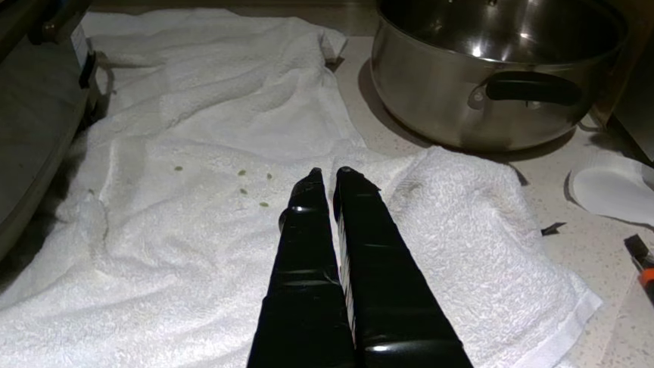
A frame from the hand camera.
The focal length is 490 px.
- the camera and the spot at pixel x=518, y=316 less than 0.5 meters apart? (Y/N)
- Y.
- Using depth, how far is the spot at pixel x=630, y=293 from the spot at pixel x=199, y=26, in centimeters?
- 57.1 centimeters or so.
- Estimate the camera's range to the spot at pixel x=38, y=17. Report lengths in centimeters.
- Close to 35.2 centimeters.
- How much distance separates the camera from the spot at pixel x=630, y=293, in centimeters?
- About 39.5 centimeters.
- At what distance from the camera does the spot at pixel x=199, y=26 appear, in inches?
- Estimated at 25.6 inches.
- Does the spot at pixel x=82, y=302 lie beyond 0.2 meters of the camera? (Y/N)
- Y.
